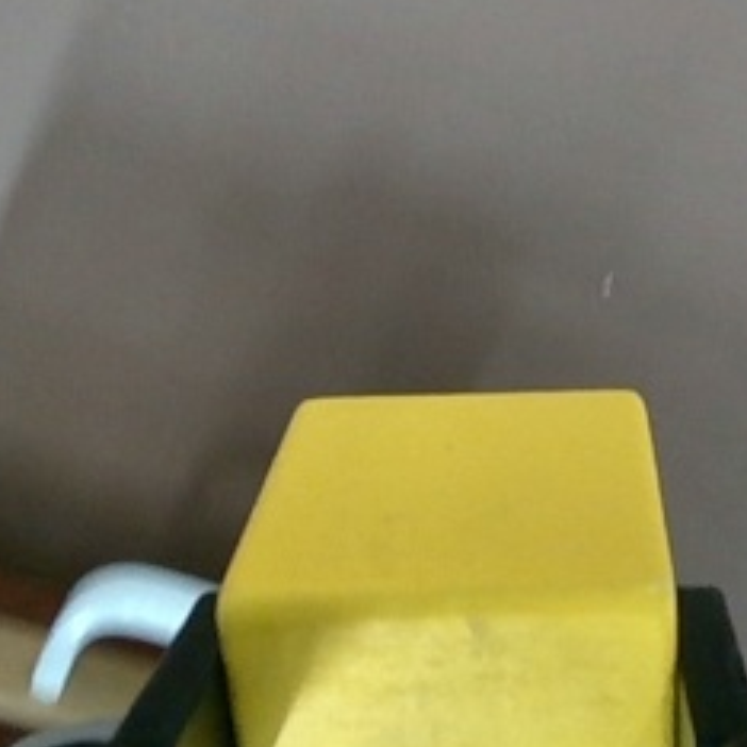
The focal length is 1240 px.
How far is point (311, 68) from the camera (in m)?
0.39
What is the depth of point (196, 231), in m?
0.40
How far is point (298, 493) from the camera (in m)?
0.15
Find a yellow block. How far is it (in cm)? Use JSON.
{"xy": [451, 576], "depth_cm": 13.3}
